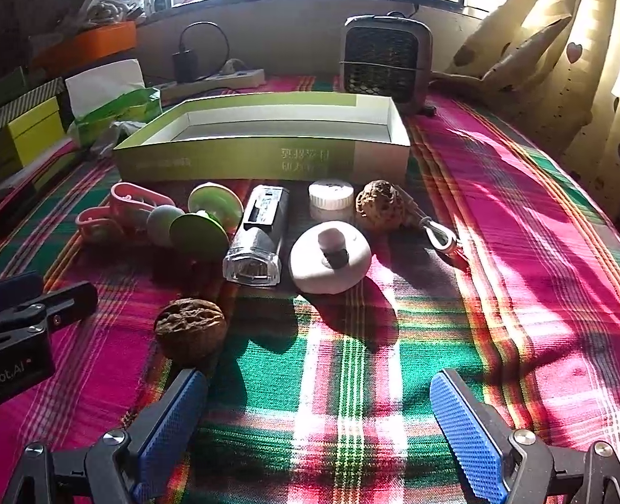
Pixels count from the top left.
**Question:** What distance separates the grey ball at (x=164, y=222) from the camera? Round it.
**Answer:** Approximately 17 cm.

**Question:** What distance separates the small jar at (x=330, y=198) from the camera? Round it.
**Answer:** Approximately 18 cm.

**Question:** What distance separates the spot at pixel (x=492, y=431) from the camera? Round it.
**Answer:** Approximately 6 cm.

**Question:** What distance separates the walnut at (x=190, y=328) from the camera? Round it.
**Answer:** Approximately 11 cm.

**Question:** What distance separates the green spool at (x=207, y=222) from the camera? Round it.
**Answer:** Approximately 15 cm.

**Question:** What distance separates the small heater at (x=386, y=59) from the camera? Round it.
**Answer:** Approximately 33 cm.

